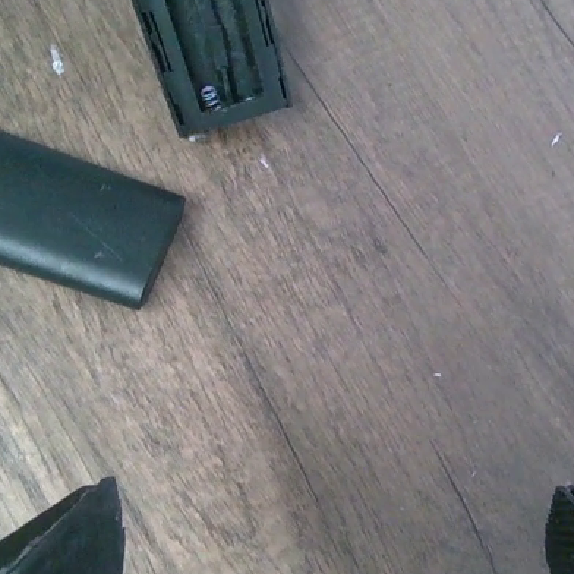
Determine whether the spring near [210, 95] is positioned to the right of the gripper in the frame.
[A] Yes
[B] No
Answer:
B
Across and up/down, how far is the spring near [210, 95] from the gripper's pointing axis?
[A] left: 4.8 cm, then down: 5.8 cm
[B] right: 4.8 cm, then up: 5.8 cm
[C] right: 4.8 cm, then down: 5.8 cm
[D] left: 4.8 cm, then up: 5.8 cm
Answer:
D
